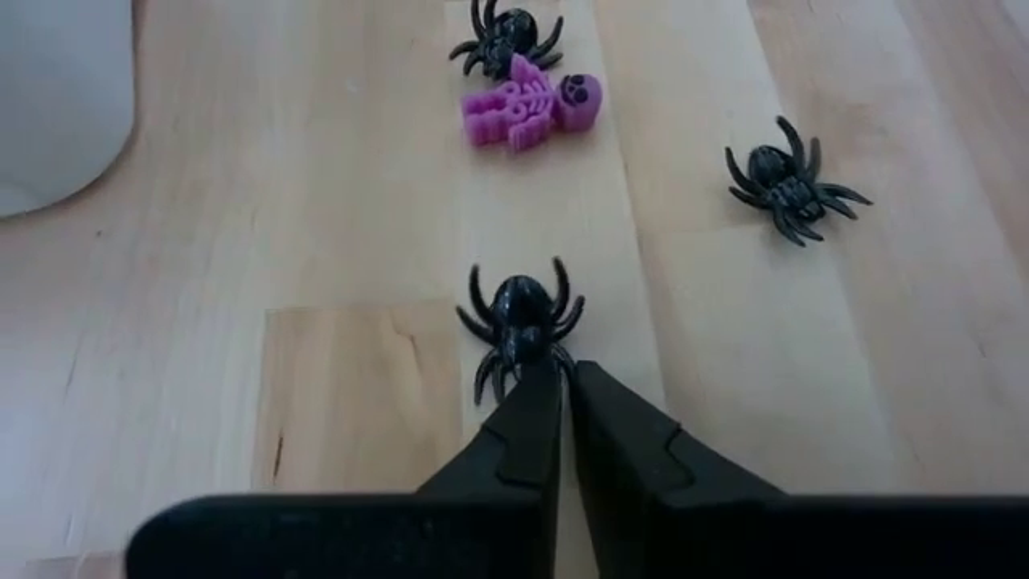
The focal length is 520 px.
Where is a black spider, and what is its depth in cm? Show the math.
Pixel: (523, 330)
Edge pixels: (476, 335), (579, 315)
Apparent size = sqrt((579 - 476)^2 + (335 - 315)^2) = 105 px
Actual size: about 2.3 cm
Distance = focal length * actual size / apparent size = 520 * 2.3 / 105 = 11.4 cm
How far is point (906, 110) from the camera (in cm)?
13.8
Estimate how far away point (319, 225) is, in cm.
12.4
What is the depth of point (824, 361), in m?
0.113
